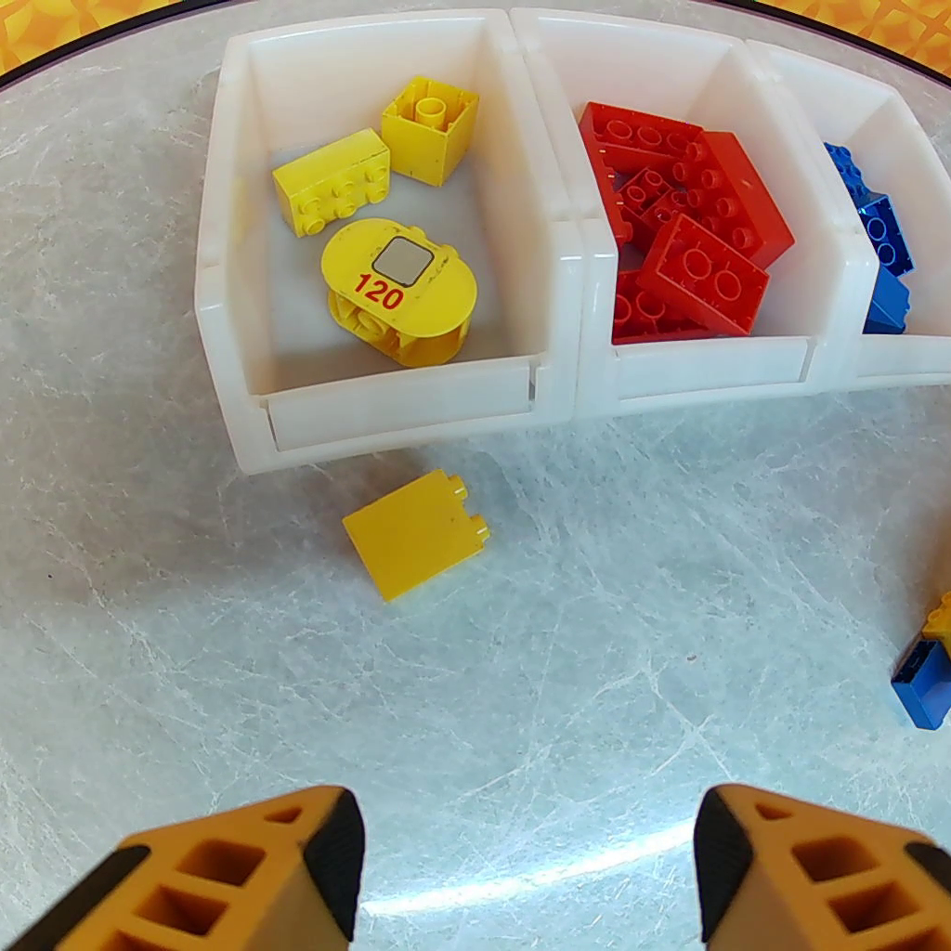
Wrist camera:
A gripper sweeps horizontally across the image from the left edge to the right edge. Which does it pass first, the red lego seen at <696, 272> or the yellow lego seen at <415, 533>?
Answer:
the yellow lego
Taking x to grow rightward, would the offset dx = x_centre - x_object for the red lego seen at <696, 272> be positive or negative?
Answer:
negative
